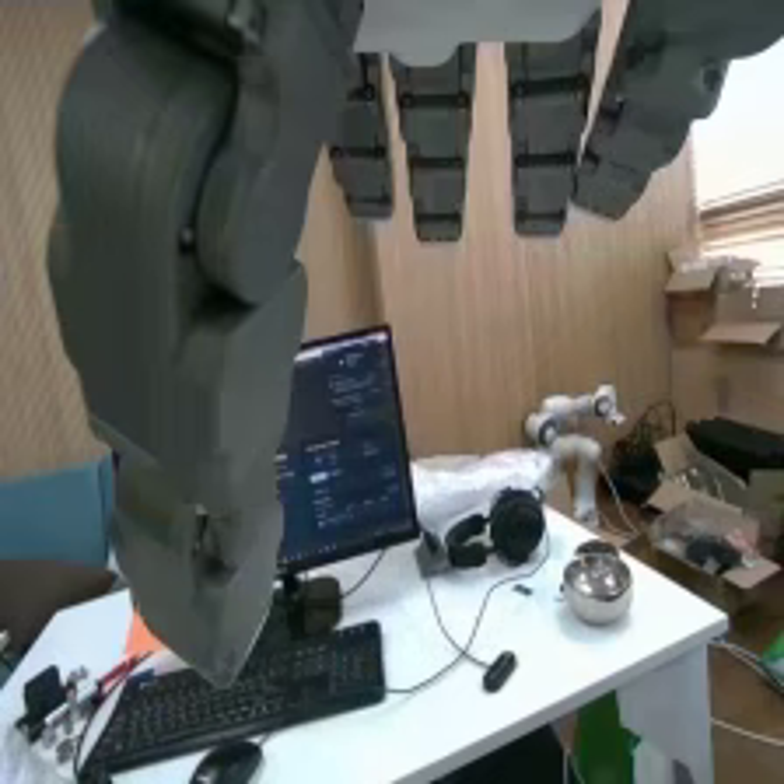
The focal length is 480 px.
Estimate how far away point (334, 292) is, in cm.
259.3
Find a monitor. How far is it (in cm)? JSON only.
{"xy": [344, 470], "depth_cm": 93.4}
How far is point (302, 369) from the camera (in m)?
0.93
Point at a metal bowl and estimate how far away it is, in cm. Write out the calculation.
Pixel: (596, 589)
Edges: (565, 589), (631, 589)
Size in pixels = 631 - 565 = 66 px
True size ≈ 10.5 cm
Distance = focal length * true size / size in pixels = 480 * 10.5 / 66 = 76.4 cm
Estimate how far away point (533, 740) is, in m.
0.94
